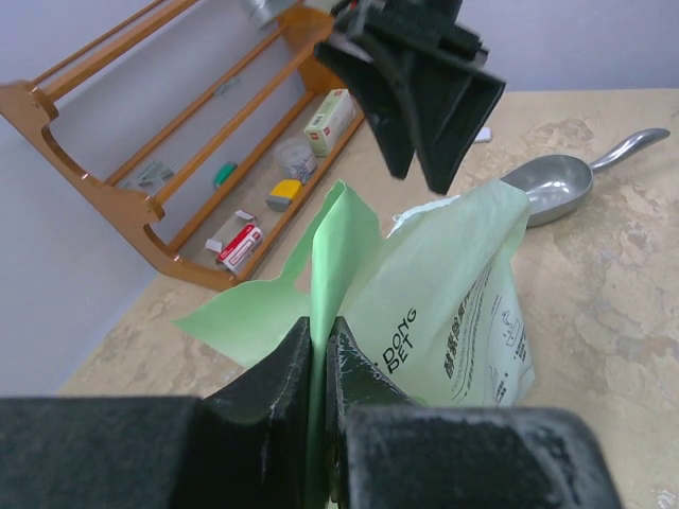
Q1. The spot at x=13, y=232: less than 90 cm from camera?
Options: No | Yes
A1. Yes

Q2. how much deeper in the frame is the spot at x=587, y=247 than the spot at x=303, y=434
Options: 63 cm | 34 cm
A2. 34 cm

Q3. What is the depth value of the spot at x=126, y=138?
Options: 271 cm | 58 cm | 125 cm | 589 cm
A3. 58 cm

Q4. how far is it the spot at x=215, y=258 to the spot at x=303, y=434
Options: 147 cm | 85 cm | 49 cm
A4. 49 cm

Q5. From the camera, how far is the spot at x=32, y=46?
Options: 48 cm | 32 cm
A5. 48 cm

Q6. Estimate depth: the spot at x=347, y=160.
Options: 67 cm | 96 cm
A6. 67 cm

Q7. If you stretched a string from the spot at x=587, y=247 straight to the spot at x=126, y=138, how long would it be?
Options: 86 cm | 60 cm
A7. 60 cm

